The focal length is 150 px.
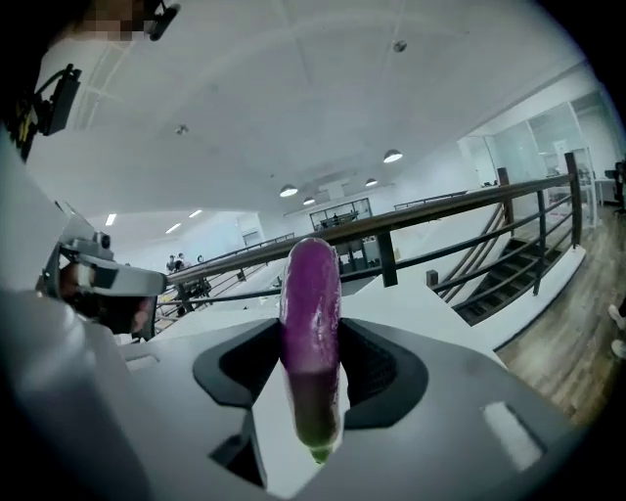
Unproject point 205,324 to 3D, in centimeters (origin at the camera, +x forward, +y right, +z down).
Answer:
(64.3, -58.4, 41.1)

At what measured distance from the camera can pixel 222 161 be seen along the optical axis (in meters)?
3.134

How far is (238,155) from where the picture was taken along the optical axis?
3157 millimetres

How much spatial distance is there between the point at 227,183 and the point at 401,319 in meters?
5.187

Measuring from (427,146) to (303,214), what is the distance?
6.129 m

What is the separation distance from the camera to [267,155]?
358.6cm

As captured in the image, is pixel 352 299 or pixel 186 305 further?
pixel 186 305

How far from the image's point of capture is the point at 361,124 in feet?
10.640

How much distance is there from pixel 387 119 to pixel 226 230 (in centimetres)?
708.3

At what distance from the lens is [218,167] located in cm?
324.5

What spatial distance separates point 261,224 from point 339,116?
15.806 ft

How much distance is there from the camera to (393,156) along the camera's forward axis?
3.220m

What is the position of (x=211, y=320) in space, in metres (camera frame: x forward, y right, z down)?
(0.677, -0.567, 0.400)

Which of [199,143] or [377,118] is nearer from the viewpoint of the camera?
[199,143]

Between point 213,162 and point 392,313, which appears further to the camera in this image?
point 213,162

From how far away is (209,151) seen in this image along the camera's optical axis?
8.612 ft

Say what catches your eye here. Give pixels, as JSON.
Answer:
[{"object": "glossy purple eggplant", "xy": [311, 322]}]

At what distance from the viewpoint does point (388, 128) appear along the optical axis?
11.407 feet
